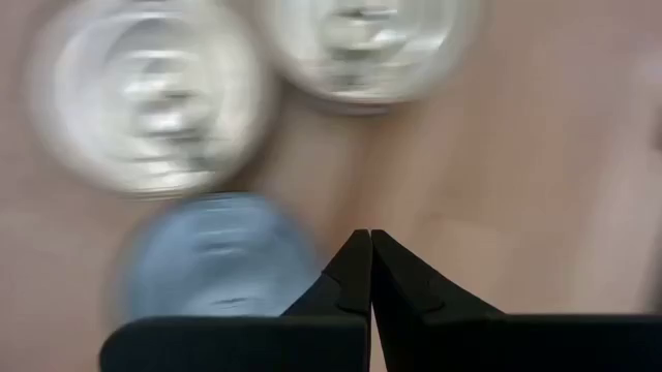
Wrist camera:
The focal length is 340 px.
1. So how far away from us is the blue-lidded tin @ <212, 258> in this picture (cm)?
13.2
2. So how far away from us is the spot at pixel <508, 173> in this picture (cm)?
17.3
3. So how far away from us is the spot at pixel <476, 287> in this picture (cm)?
17.4
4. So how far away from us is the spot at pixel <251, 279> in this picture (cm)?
13.3
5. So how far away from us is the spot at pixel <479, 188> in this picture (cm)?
17.2
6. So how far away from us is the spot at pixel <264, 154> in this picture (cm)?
16.6
